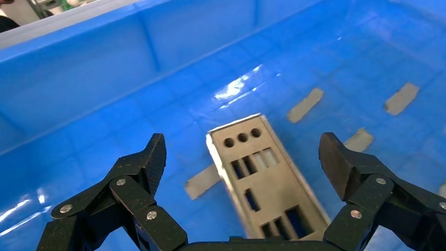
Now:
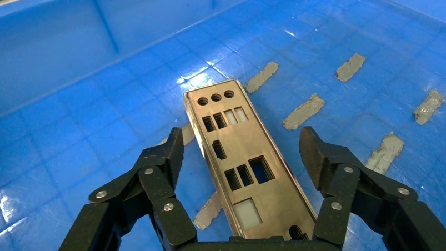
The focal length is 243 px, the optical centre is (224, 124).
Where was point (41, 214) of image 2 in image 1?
hidden
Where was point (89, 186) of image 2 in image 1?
hidden
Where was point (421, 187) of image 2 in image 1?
out of view
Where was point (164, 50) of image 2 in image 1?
[204, 69]
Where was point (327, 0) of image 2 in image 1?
[376, 19]
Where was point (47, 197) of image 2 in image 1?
hidden
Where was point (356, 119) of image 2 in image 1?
[408, 160]
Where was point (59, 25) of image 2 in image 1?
[108, 47]
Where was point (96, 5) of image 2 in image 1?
[144, 27]
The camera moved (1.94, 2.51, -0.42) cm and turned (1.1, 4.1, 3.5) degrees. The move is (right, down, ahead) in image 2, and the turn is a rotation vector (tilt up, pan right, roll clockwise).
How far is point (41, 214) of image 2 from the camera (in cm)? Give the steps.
Same point in image 1: hidden, so can't triangulate
Estimated depth: about 14.4 cm
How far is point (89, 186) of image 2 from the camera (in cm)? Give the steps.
Same point in image 1: hidden, so can't triangulate
Estimated depth: about 15.4 cm
